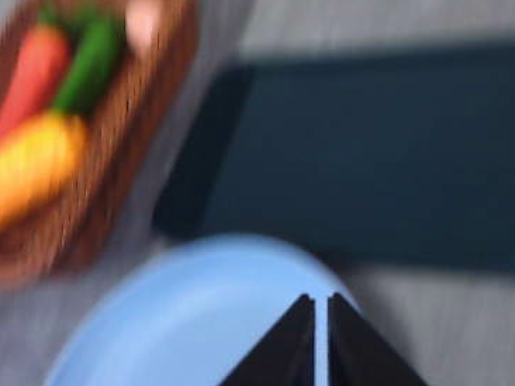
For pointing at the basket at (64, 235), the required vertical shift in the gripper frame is down.
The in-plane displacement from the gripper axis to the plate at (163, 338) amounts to 90 mm to the left and 159 mm down.
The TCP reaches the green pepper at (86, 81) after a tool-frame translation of 179 mm to the left, 49 mm down and 378 mm forward.
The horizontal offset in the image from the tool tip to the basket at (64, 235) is 148 mm to the left.
